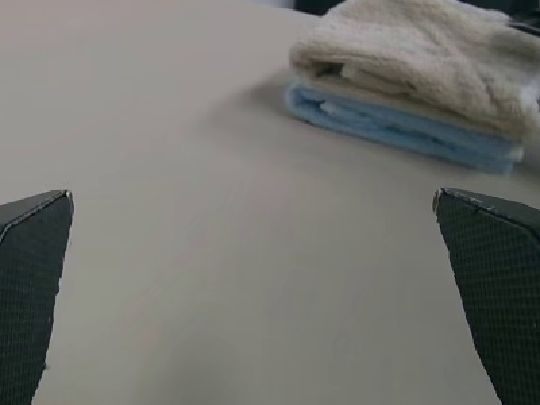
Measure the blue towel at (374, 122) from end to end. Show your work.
Physical size: about 15.7 cm
Endpoints: (285, 99), (516, 160)
Size in the image = sqrt((516 - 285)^2 + (160 - 99)^2) = 239 px
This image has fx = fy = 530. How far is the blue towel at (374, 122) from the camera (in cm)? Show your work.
Distance from the camera = focal length * physical size / size in the image = 530 * 15.7 / 239 = 34.8 cm
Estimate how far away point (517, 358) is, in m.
0.075
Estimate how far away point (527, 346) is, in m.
0.073
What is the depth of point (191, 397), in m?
0.173
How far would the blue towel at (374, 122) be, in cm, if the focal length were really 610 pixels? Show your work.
Distance from the camera = focal length * physical size / size in the image = 610 * 15.7 / 239 = 40.1 cm
